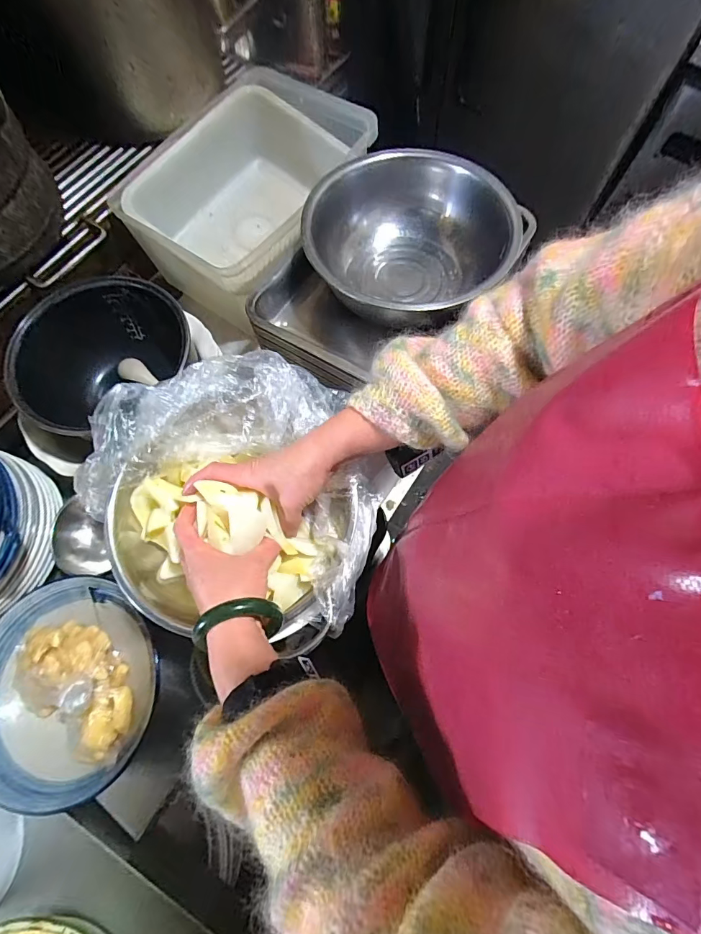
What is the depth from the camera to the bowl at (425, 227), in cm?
59.7
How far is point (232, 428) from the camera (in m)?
0.385
